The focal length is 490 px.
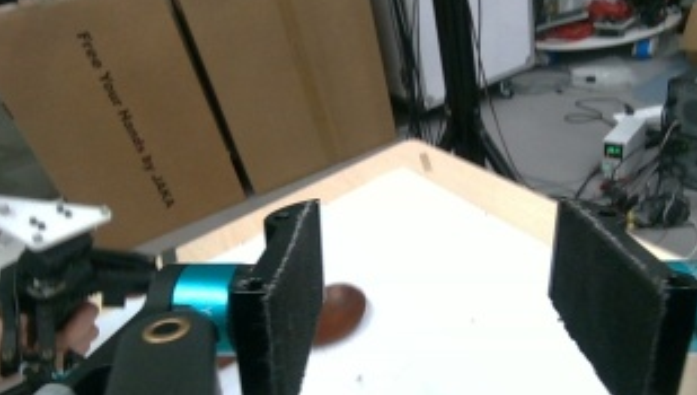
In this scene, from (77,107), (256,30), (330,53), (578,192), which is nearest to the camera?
(578,192)

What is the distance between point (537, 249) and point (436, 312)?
0.456ft

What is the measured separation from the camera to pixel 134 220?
2.051 meters

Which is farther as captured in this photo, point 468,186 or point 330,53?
point 330,53

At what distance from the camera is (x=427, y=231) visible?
23.48 inches

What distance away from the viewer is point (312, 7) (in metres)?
2.047

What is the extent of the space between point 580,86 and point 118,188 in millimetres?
2224

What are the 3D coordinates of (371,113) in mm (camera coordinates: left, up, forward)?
(-111, 391, 2329)

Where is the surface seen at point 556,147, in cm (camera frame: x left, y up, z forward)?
(-88.0, 21.0, 201.9)

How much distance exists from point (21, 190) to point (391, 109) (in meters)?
1.965

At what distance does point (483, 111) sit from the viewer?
251.1cm

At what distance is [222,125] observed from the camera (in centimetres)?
218.1

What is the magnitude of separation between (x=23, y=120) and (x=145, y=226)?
1.837 feet

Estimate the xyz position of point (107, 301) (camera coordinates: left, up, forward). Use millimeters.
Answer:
(203, -88, 427)

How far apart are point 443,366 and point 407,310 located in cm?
8.3

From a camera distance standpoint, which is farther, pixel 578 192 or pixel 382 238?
pixel 578 192

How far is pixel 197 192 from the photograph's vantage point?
212.6 cm

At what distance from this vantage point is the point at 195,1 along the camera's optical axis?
1878mm

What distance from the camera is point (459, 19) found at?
145.4cm

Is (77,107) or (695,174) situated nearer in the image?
(695,174)

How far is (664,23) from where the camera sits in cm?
261.4

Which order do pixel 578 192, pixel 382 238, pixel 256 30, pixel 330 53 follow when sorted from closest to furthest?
pixel 382 238 < pixel 578 192 < pixel 256 30 < pixel 330 53

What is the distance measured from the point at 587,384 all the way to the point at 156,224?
198.5 cm
